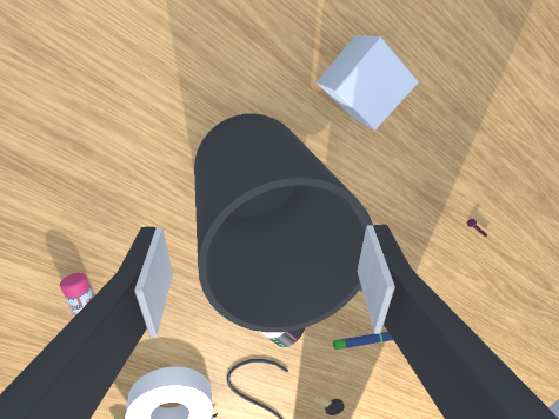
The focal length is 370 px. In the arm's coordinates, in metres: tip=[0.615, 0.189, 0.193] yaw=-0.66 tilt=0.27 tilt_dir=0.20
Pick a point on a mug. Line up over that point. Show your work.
Mug: pixel (277, 232)
Spot straight below the gripper: (232, 151)
Gap right in the image ≈ 0.024 m
Gap up in the image ≈ -0.046 m
Image right, in the arm's axes = (cos(yaw), sin(yaw)) = (cos(-0.66), sin(-0.66)) = (0.790, -0.613)
Image up, in the arm's axes = (-sin(yaw), cos(yaw)) = (0.613, 0.790)
Move = gap right × image right + gap up × image up = 0.024 × (0.790, -0.613) + (-0.046) × (0.613, 0.790) = (-0.009, -0.051) m
Target = tip + move = (0.615, 0.189) + (-0.009, -0.051) = (0.606, 0.138) m
Distance to move = √((-0.009)² + (-0.051)²) = 0.052 m
Lined up to begin with (within 0.02 m)? 0.052 ≥ 0.02, so no
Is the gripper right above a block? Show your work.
Block: pixel (367, 80)
Spot straight below the gripper: (232, 151)
Gap right in the image ≈ 0.074 m
Gap up in the image ≈ 0.048 m
Image right, in the arm's axes = (cos(yaw), sin(yaw)) = (cos(-0.66), sin(-0.66)) = (0.790, -0.613)
Image up, in the arm's axes = (-sin(yaw), cos(yaw)) = (0.613, 0.790)
Move = gap right × image right + gap up × image up = 0.074 × (0.790, -0.613) + 0.048 × (0.613, 0.790) = (0.088, -0.007) m
Target = tip + move = (0.615, 0.189) + (0.088, -0.007) = (0.703, 0.182) m
Distance to move = √(0.088² + (-0.007)²) = 0.088 m
Lined up (within 0.02 m)? 0.088 ≥ 0.02, so no
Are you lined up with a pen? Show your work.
Pen: pixel (361, 340)
Spot straight below the gripper: (232, 151)
Gap right in the image ≈ 0.111 m
Gap up in the image ≈ -0.184 m
Image right, in the arm's axes = (cos(yaw), sin(yaw)) = (cos(-0.66), sin(-0.66)) = (0.790, -0.613)
Image up, in the arm's axes = (-sin(yaw), cos(yaw)) = (0.613, 0.790)
Move = gap right × image right + gap up × image up = 0.111 × (0.790, -0.613) + (-0.184) × (0.613, 0.790) = (-0.025, -0.213) m
Target = tip + move = (0.615, 0.189) + (-0.025, -0.213) = (0.590, -0.024) m
Distance to move = √((-0.025)² + (-0.213)²) = 0.214 m
Lined up (within 0.02 m)? 0.214 ≥ 0.02, so no
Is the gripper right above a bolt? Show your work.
Bolt: pixel (473, 224)
Spot straight below the gripper: (232, 151)
Gap right in the image ≈ 0.196 m
Gap up in the image ≈ -0.071 m
Image right, in the arm's axes = (cos(yaw), sin(yaw)) = (cos(-0.66), sin(-0.66)) = (0.790, -0.613)
Image up, in the arm's axes = (-sin(yaw), cos(yaw)) = (0.613, 0.790)
Move = gap right × image right + gap up × image up = 0.196 × (0.790, -0.613) + (-0.071) × (0.613, 0.790) = (0.111, -0.176) m
Target = tip + move = (0.615, 0.189) + (0.111, -0.176) = (0.726, 0.013) m
Distance to move = √(0.111² + (-0.176)²) = 0.208 m
Lined up (within 0.02 m)? 0.208 ≥ 0.02, so no
